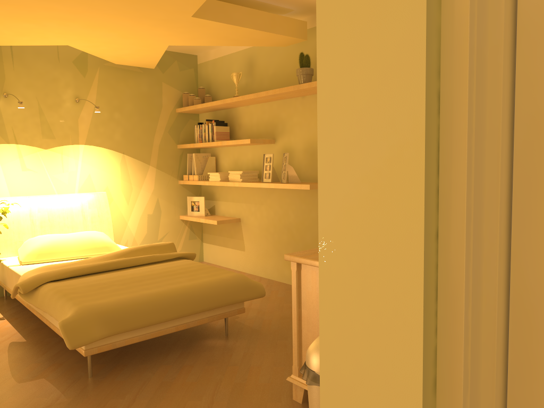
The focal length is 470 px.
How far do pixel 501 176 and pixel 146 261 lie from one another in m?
2.79

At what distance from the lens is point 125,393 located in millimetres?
2394

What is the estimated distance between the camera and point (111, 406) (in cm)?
226

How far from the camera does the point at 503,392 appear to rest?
1.18m

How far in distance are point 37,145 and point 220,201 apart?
1.90 metres

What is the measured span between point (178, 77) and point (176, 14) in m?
2.16

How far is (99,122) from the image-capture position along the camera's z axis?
472 cm

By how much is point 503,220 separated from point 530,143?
7.4 inches

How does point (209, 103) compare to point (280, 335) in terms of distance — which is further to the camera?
point (209, 103)

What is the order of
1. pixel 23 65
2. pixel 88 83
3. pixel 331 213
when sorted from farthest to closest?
pixel 88 83, pixel 23 65, pixel 331 213

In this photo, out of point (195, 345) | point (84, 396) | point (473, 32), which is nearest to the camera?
point (473, 32)

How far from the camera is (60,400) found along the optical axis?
7.64ft

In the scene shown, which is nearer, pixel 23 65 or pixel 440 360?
pixel 440 360

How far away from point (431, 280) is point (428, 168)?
272mm

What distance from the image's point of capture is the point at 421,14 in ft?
3.51

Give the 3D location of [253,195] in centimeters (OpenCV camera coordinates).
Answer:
(-19, -9, 480)

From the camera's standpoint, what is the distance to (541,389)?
111 cm

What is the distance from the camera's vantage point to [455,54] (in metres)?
1.07

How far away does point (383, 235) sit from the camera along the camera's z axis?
119 cm

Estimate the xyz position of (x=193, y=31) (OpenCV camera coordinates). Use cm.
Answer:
(-59, -130, 355)

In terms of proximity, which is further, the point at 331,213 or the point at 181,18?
the point at 181,18

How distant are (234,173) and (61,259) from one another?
1.73 metres

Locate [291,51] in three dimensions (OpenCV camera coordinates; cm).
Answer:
(17, -137, 424)
